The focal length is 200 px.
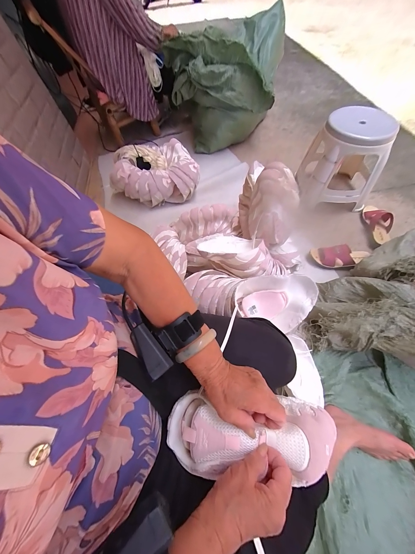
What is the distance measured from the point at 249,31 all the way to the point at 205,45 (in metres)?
0.258

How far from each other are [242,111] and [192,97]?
0.260 metres

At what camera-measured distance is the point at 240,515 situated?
0.204 m

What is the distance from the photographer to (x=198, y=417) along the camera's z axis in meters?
0.289

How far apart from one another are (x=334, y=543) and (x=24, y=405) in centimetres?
71.6

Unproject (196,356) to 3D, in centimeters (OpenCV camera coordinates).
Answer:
(-1.4, 10.4, 26.6)

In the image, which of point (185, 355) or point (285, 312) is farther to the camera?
point (285, 312)

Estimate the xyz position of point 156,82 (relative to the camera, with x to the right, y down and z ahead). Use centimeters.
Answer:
(-26.9, -103.5, 108.8)

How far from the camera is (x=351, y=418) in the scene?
21.28 inches

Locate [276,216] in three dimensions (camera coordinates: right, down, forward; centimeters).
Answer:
(20.0, -17.7, 59.7)

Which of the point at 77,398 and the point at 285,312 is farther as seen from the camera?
the point at 285,312

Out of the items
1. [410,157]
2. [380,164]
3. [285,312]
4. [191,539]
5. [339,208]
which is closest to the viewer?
[191,539]

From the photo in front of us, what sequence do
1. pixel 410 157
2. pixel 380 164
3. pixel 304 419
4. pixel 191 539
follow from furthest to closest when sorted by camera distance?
1. pixel 410 157
2. pixel 380 164
3. pixel 304 419
4. pixel 191 539

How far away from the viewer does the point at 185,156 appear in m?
0.995

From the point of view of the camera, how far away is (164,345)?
269mm

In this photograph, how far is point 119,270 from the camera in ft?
0.838

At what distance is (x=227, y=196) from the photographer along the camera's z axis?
1.066m

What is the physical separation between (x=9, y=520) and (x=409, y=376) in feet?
2.927

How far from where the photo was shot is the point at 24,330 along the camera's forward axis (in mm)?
141

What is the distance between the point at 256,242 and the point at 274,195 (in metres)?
0.161

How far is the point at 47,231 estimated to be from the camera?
169 mm

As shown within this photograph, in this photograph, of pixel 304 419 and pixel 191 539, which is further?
pixel 304 419

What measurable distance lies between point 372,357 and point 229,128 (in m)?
1.221
